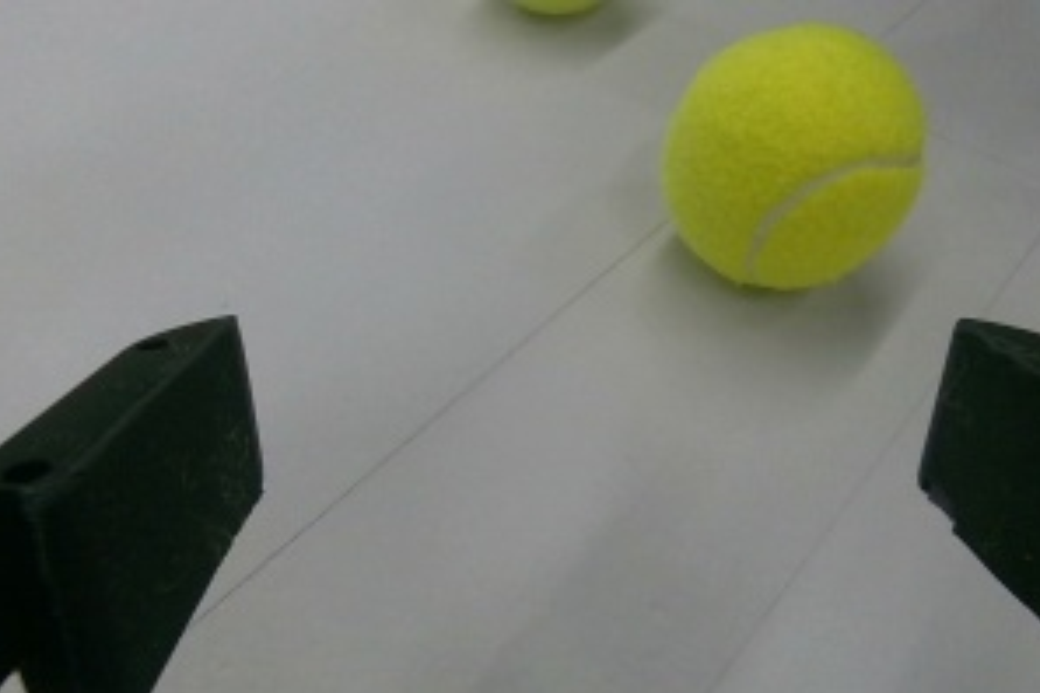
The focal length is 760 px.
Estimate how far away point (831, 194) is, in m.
0.178
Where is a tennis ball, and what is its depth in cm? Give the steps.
Location: (793, 155)
Edge pixels: (663, 157), (922, 157)
Size in pixels = 922 - 663 = 259 px
Real size ≈ 6.3 cm
Depth = focal length · real size / size in pixels = 760 · 6.3 / 259 = 18.5 cm
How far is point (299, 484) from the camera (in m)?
0.181
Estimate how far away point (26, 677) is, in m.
0.066
